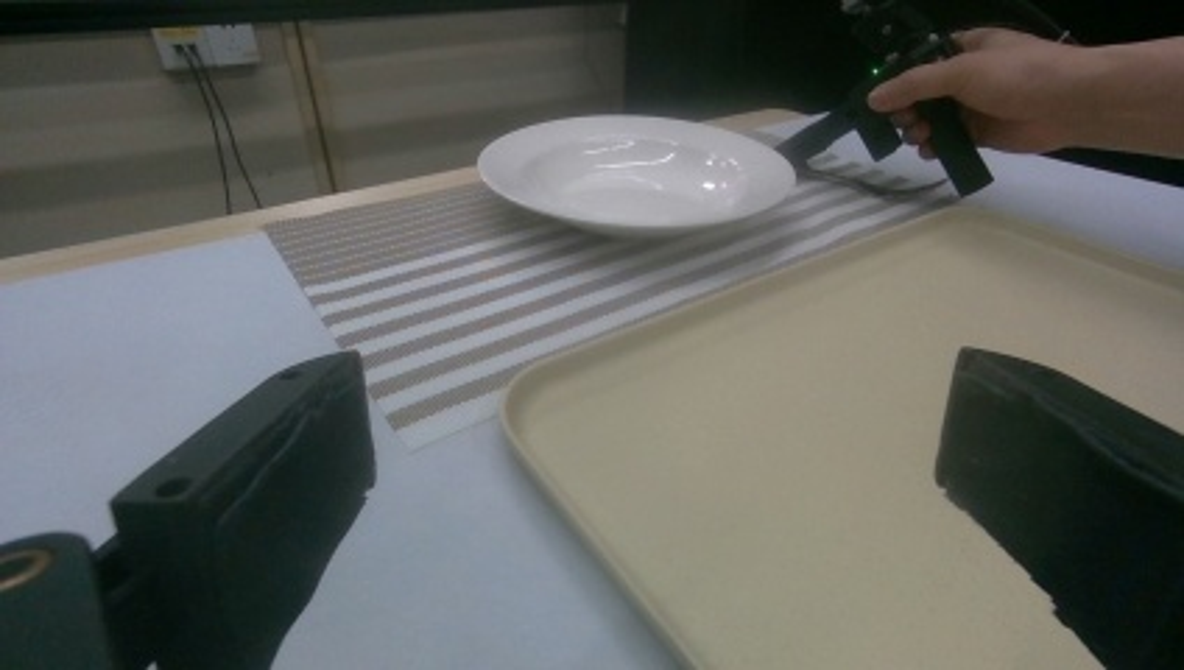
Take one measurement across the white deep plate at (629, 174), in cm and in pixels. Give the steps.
True size ≈ 20.5 cm
Opposite edges: (478, 163), (790, 189)
Size in the image = √((790 − 478)² + (189 − 163)²) = 313 px
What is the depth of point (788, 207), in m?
0.441
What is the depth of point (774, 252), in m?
0.382
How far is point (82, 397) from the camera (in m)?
0.258
